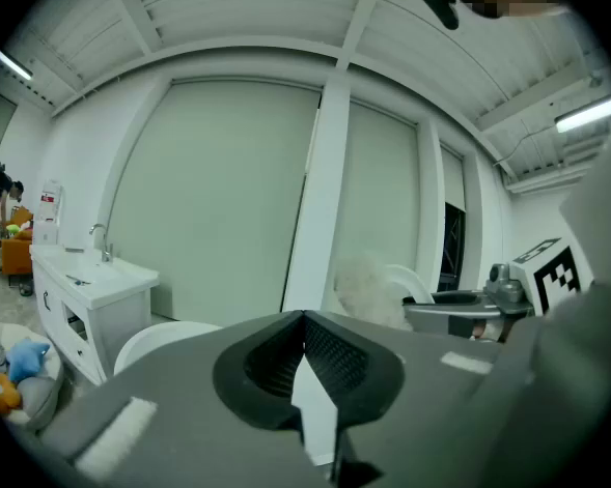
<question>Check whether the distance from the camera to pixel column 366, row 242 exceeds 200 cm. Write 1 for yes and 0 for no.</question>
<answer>0</answer>
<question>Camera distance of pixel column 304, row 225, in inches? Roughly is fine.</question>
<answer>around 35 in</answer>
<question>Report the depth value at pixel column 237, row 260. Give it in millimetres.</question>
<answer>around 975 mm</answer>
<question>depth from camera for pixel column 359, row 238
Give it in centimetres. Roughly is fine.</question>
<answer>around 109 cm</answer>
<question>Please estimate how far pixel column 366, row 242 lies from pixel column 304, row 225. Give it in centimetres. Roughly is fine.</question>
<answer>around 51 cm</answer>
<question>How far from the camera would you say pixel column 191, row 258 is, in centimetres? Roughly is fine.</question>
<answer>around 93 cm</answer>
